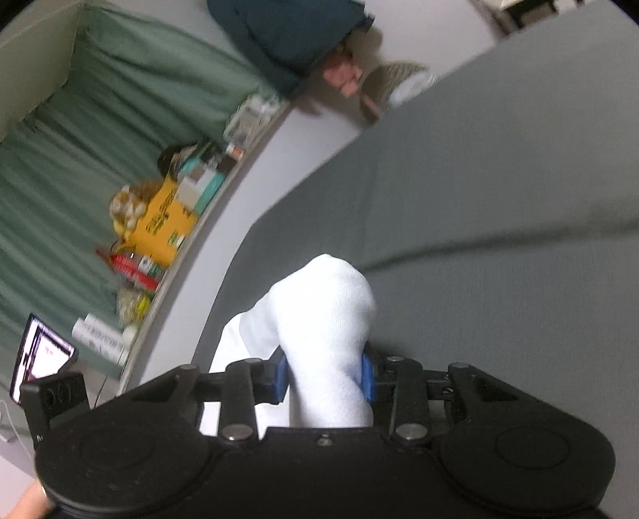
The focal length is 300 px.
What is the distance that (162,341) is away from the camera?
68.9 cm

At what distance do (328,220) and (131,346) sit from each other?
1.976 ft

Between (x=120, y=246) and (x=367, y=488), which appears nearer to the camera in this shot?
(x=367, y=488)

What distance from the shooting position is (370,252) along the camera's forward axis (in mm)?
345

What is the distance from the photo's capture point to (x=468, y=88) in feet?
1.159

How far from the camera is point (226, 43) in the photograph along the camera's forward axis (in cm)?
101.7

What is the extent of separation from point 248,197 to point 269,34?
0.747m

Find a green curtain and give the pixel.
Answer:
(80, 160)

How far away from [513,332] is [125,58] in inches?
69.56

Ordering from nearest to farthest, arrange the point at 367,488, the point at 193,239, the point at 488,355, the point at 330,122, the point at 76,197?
the point at 367,488 → the point at 488,355 → the point at 193,239 → the point at 76,197 → the point at 330,122

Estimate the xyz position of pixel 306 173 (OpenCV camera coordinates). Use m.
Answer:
(-0.084, -0.441, 1.215)

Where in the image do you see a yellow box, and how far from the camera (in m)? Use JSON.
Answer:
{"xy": [165, 228], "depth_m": 1.095}

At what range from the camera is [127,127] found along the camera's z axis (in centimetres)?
129.0

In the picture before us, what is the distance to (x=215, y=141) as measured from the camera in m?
1.390

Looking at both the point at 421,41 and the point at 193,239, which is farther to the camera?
the point at 421,41

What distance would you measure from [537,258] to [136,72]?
172.9 centimetres

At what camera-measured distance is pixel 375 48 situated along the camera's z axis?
123.4 centimetres

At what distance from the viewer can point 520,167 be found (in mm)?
222

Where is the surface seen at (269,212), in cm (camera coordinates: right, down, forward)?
(-15.8, -18.3, 81.6)
